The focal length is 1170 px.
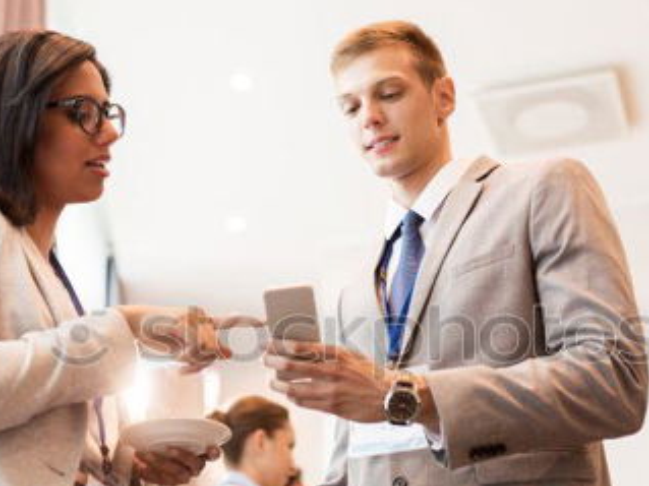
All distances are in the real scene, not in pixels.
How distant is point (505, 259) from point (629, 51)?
12.1ft

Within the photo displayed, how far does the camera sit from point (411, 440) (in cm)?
147

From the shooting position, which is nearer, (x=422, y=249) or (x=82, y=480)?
(x=82, y=480)

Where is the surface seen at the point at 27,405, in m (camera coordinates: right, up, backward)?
(-0.31, -0.17, -1.24)

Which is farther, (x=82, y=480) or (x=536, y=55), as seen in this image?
(x=536, y=55)

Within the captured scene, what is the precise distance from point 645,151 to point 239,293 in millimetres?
2918

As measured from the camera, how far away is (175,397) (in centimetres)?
156

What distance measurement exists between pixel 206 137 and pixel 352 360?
4332mm

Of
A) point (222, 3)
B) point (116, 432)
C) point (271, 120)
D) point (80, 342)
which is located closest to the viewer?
point (80, 342)

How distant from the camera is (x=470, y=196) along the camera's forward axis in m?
1.61

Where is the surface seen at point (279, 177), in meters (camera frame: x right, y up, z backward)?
(-0.23, 0.33, -6.03)

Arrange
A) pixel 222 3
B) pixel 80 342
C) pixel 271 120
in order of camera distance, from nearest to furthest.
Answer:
pixel 80 342
pixel 222 3
pixel 271 120

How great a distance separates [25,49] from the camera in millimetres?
1610

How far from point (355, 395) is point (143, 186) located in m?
4.83

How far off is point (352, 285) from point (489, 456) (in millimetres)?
442

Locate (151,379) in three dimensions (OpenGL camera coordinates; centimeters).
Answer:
(-23, -18, -157)

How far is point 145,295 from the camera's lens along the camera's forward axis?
298 inches

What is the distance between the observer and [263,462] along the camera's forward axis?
3483mm

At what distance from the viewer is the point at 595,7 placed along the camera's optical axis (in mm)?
4622

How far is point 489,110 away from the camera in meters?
5.30

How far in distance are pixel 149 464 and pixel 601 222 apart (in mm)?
669

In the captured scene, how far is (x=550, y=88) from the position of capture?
5.12 metres

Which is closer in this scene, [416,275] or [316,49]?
[416,275]
